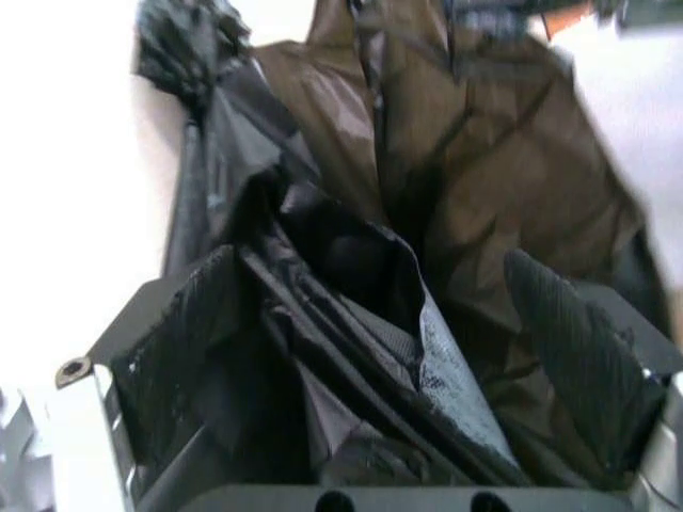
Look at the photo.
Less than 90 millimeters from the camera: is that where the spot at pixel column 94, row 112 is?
No
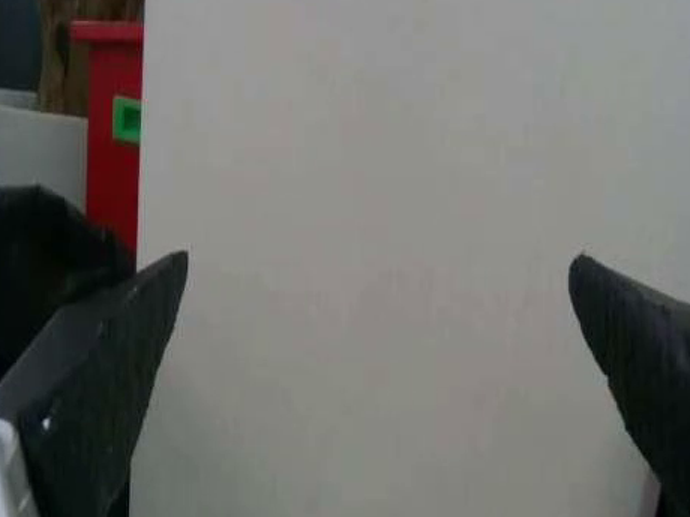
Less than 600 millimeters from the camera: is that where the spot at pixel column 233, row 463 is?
Yes
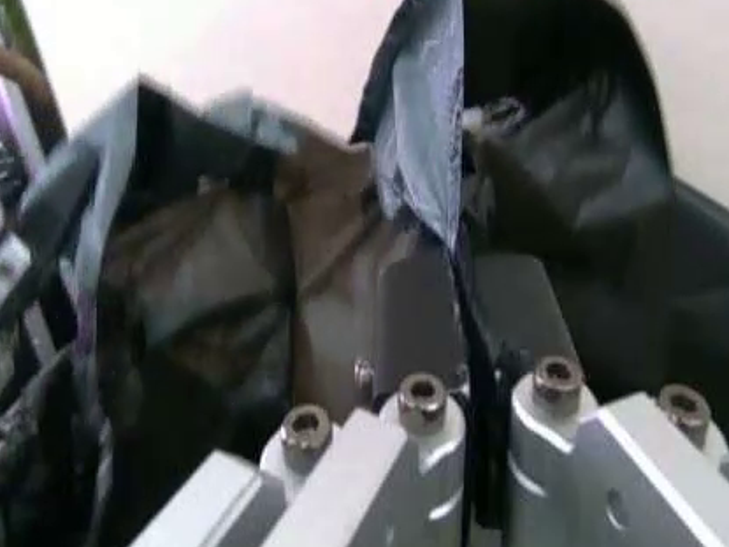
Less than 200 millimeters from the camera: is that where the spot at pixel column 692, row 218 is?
No
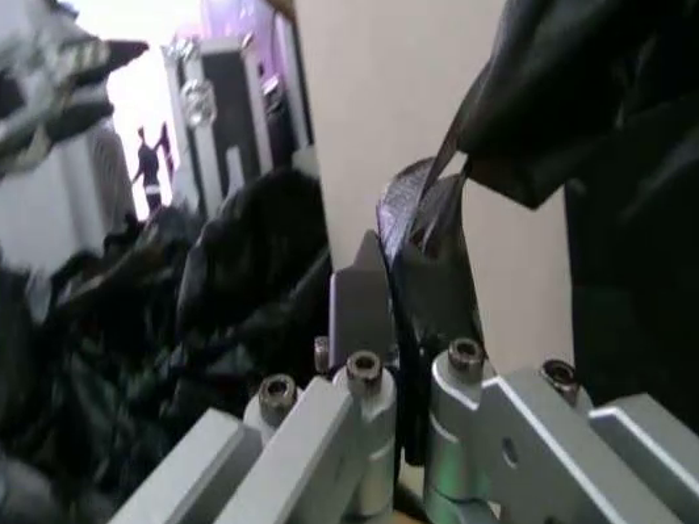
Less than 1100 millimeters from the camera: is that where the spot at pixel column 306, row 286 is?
Yes
